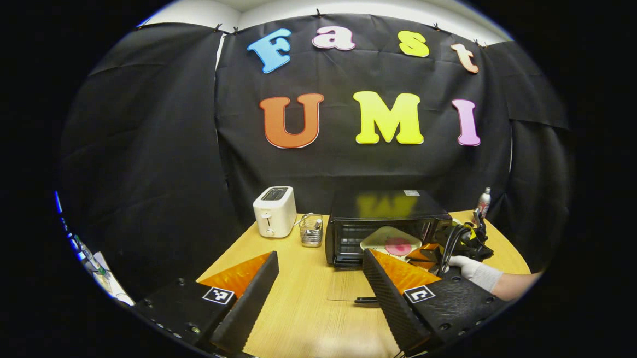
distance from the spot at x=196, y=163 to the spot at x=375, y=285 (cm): 83.8
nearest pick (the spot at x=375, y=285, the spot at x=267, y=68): spot at x=375, y=285
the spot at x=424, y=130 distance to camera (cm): 70.9
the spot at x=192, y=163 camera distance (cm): 63.8
